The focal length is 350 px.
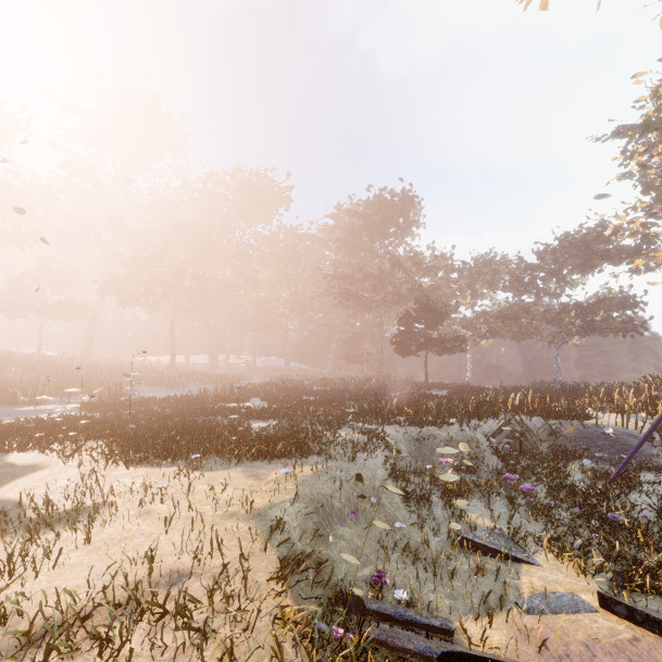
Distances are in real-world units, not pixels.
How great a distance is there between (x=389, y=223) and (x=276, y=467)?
43.6 meters

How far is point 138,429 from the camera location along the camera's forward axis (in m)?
11.1

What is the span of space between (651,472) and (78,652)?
561 inches

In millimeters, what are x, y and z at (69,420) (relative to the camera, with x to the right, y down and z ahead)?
(-9608, 3257, 12601)

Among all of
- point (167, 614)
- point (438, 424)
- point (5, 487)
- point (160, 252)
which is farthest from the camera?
point (160, 252)

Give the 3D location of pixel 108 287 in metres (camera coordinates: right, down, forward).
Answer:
(-28.35, -5.55, 43.50)

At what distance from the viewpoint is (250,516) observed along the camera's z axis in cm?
572

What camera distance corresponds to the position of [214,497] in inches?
256

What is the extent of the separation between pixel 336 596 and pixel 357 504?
7.25ft

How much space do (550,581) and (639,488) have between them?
21.2 feet

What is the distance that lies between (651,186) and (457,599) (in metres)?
37.8

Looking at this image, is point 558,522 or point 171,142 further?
point 171,142

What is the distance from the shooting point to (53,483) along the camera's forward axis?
757cm

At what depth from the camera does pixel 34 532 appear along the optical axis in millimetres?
5176

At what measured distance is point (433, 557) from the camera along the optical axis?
6380 millimetres

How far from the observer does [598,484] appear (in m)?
10.1

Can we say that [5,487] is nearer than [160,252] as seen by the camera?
Yes

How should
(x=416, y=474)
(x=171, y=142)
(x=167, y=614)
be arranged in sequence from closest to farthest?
(x=167, y=614) → (x=416, y=474) → (x=171, y=142)

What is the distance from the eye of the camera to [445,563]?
18.8 ft

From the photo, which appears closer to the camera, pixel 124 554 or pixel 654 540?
pixel 124 554

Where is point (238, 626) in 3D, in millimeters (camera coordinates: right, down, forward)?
(-988, 3145, 3740)

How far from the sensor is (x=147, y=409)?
16.8 m

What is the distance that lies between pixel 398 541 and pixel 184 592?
14.5 feet
